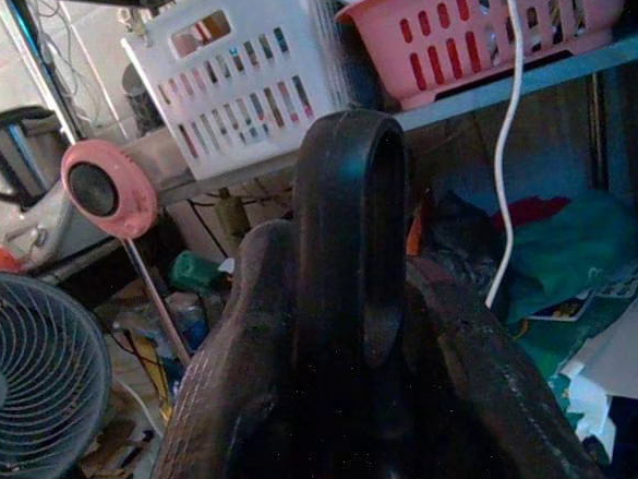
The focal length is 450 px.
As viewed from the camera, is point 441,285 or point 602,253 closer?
point 441,285

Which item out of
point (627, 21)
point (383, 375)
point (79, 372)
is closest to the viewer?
point (383, 375)

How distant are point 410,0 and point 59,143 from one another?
81.9 centimetres

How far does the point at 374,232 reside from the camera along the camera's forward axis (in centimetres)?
6.6

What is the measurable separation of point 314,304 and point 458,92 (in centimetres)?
46.8

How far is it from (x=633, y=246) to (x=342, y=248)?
0.654m

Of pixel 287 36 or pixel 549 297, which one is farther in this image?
pixel 549 297

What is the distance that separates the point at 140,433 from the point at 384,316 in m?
1.108

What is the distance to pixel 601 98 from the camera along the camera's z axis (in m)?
0.677

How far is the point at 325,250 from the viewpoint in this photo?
62 mm

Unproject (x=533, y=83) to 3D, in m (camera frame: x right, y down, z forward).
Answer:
(0.215, -0.156, 0.433)

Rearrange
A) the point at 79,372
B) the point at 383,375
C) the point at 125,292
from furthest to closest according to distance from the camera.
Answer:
the point at 125,292
the point at 79,372
the point at 383,375

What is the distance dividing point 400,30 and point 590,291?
1.345ft

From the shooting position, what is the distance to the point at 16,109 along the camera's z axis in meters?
0.878

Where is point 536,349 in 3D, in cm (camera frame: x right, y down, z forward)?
(26.6, 13.5, 53.1)

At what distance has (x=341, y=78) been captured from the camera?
522 millimetres

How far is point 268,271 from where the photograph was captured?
0.239 feet

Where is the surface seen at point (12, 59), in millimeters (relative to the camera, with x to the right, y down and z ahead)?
(-740, -435, 1047)

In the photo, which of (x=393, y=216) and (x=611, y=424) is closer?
(x=393, y=216)

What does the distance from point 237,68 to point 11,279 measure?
34.9 centimetres

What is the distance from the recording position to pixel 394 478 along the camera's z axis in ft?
0.214

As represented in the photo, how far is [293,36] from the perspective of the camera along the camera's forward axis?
456 millimetres

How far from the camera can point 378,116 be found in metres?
0.069
